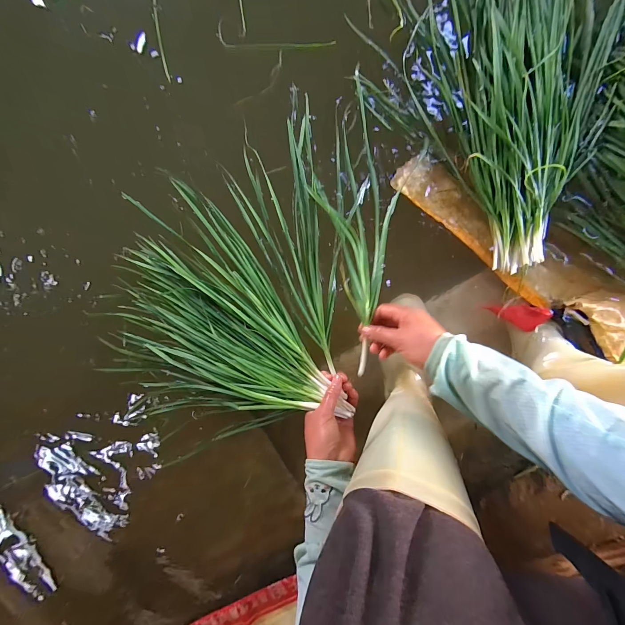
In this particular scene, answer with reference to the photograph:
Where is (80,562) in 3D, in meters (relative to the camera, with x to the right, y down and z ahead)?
(-0.515, 0.555, 0.653)

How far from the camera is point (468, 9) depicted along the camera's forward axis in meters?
0.384

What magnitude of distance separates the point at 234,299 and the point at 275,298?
0.212ft

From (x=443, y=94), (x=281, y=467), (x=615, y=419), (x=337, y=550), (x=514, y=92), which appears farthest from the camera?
(x=281, y=467)

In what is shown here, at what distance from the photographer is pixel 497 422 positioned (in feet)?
0.969

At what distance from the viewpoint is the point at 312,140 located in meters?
0.432

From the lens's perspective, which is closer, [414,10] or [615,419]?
[615,419]

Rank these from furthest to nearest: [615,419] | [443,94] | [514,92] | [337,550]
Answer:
[443,94]
[514,92]
[615,419]
[337,550]

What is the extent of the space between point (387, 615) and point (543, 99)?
541 mm

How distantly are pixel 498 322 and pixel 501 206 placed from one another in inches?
7.11

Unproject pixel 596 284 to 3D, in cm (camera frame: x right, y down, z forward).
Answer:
(40.2, -4.0, 41.6)

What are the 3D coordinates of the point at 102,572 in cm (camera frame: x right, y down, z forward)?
(-47.3, 58.6, 66.3)

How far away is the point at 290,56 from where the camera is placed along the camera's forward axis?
16.75 inches

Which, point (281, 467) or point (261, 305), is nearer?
point (261, 305)

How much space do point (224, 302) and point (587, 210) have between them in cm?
52.5

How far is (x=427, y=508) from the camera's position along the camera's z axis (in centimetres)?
24.0

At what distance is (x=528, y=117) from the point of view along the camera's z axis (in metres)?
0.364

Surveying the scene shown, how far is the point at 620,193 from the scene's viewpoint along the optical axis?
387 millimetres

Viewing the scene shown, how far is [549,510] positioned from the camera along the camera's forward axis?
435 millimetres

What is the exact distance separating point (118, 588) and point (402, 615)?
844 millimetres

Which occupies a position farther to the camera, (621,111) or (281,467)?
(281,467)

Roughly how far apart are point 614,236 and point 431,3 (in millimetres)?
396

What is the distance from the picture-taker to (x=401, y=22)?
398 millimetres
